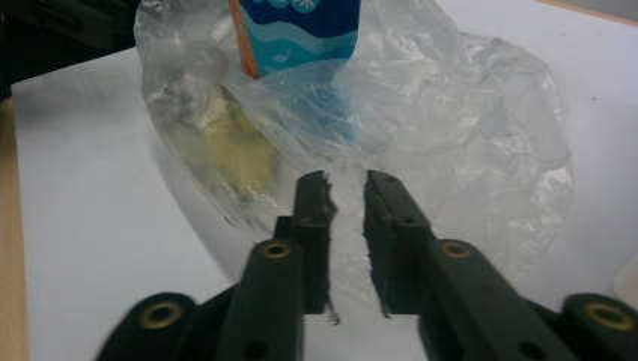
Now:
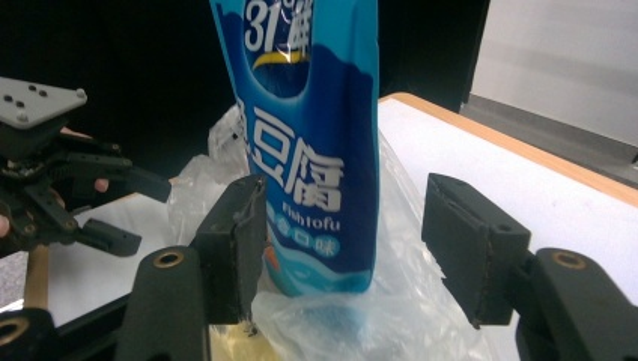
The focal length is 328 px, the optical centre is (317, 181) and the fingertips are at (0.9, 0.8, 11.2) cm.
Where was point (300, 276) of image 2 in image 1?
[279, 59]
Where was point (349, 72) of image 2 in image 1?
out of view
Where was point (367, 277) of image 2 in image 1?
[353, 41]
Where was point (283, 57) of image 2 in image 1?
out of view
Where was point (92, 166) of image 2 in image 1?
out of view
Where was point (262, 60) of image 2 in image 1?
out of view
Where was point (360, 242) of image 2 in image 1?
out of view
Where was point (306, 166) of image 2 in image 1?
out of view
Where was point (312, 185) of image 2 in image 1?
out of view
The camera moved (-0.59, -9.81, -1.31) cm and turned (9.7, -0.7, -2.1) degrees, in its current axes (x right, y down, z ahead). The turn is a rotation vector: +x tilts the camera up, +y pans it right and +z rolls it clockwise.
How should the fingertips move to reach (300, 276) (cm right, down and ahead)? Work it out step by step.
Match in image 1: (279, 59)
Lens distortion: small
Corrected for the turn = (279, 59) rotated by (-9.7, 0.7, 2.1) degrees = (288, 118)
Parallax in y = 118 − 276 = -158 px
Pixels from centre = 118 − 181 = -63 px
Depth = (focal length × move down − pixels from centre × move ahead) ÷ parallax = (328 × (-9.81) − (-63) × (-1.31)) ÷ (-158) = (-3217.68 − 82.53) ÷ (-158) = -3300.21 ÷ (-158) = 20.9 cm
Right of the camera = (x − centre x) × depth ÷ focal length = (300 − 317) × 20.9 ÷ 328 = -1.1 cm
Down from the camera = (y − centre y) × depth ÷ focal length = (276 − 181) × 20.9 ÷ 328 = 6.1 cm
From the fingertips = (right, down, depth) − fingertips = (-1.1, 6.1, 20.9) − (0.9, 0.8, 11.2) = (-2.0, 5.3, 9.7) cm
Between the fingers? no
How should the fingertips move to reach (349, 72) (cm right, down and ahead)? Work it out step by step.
Match in image 1: out of view, so can't triangulate
Estimated depth ≈ 13.2 cm
Right of the camera = (x − centre x) × depth ÷ focal length = (349 − 317) × 13.2 ÷ 328 = 1.3 cm
Down from the camera = (y − centre y) × depth ÷ focal length = (72 − 181) × 13.2 ÷ 328 = -4.4 cm
From the fingertips = (right, down, depth) − fingertips = (1.3, -4.4, 13.2) − (0.9, 0.8, 11.2) = (0.4, -5.2, 2.0) cm
Between the fingers? no
